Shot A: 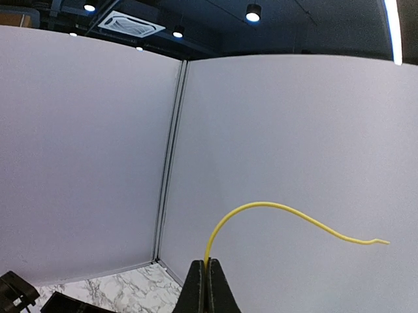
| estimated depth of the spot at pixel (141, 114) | 864 mm |
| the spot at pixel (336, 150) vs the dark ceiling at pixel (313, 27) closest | the spot at pixel (336, 150) |
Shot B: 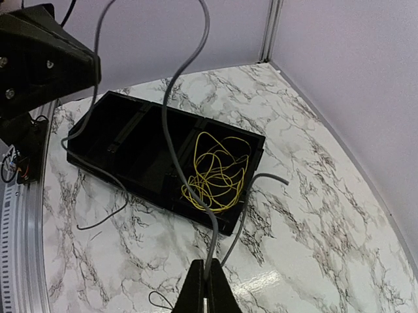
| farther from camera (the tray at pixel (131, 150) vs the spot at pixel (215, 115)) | the spot at pixel (215, 115) |
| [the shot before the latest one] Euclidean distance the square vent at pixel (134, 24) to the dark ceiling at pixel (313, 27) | 3299 mm |
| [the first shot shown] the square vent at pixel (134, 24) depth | 3545 mm |
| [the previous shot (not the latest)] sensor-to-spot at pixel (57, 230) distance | 708 mm |
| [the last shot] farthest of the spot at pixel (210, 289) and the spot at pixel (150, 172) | the spot at pixel (150, 172) |
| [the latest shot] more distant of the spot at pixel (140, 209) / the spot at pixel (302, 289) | the spot at pixel (140, 209) |
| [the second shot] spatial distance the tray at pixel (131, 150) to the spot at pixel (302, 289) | 404 mm |
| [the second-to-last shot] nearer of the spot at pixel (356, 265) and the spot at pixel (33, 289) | the spot at pixel (33, 289) |
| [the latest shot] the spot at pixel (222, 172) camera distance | 437 mm |
